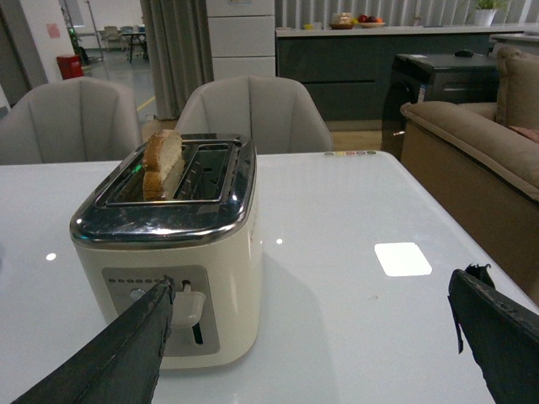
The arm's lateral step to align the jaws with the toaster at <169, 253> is 8.5 centimeters to the left.
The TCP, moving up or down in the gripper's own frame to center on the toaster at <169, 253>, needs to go 8.8 centimeters down.
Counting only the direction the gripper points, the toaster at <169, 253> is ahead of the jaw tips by 12.5 centimeters.
